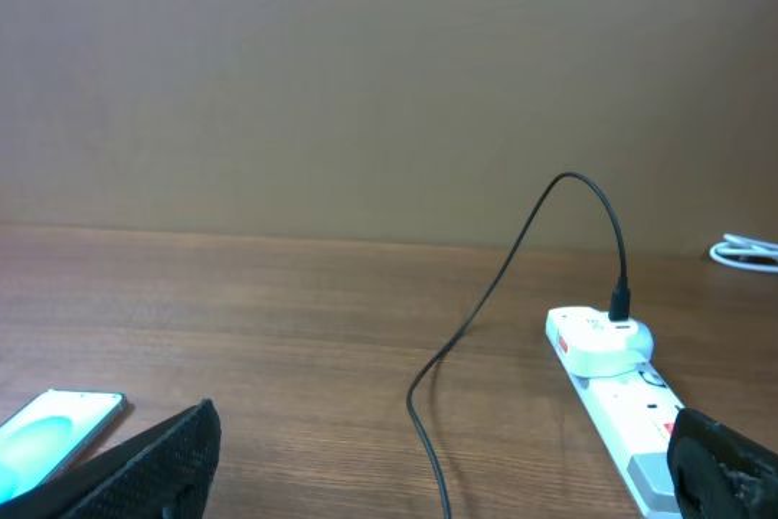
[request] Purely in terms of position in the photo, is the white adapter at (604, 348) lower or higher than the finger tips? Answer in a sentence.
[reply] In the photo, the white adapter at (604, 348) appears higher than the finger tips.
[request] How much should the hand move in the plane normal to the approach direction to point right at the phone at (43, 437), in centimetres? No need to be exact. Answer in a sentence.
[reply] To line the gripper up with the phone at (43, 437) in its own frame, it should move 27 cm left and 17 cm down.
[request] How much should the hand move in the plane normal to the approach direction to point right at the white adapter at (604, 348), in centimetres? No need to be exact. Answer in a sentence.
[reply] To line the gripper up with the white adapter at (604, 348) in its own frame, it should move 12 cm right and 13 cm down.
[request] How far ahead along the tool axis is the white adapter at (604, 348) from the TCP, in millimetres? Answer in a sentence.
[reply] Depth-wise, along the approach, the white adapter at (604, 348) lies in front of the fingers by 218 mm.
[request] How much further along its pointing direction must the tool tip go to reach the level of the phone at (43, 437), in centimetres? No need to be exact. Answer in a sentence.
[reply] The gripper's remaining advance to be level with the phone at (43, 437) is 16 cm.
